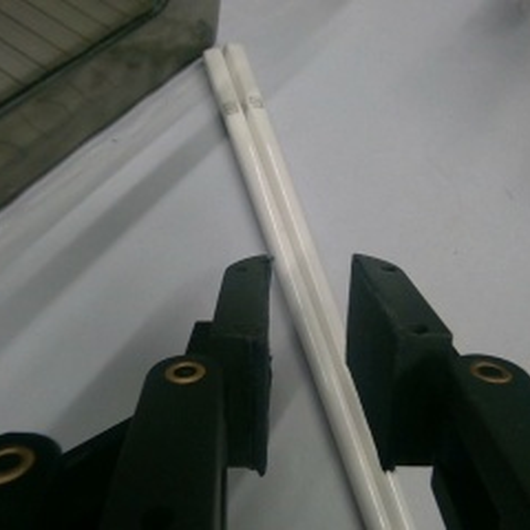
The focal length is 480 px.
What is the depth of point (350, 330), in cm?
9.7
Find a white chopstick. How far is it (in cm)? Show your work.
Location: (303, 283)
Endpoints: (285, 297), (326, 282)
Span in pixels = √((326 - 285)² + (297 - 282)²) = 44 px
Physical span ≈ 1.4 cm
Distance = focal length × physical span / span in pixels = 480 × 1.4 / 44 = 15.3 cm
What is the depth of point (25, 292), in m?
0.127
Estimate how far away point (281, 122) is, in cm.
17.3
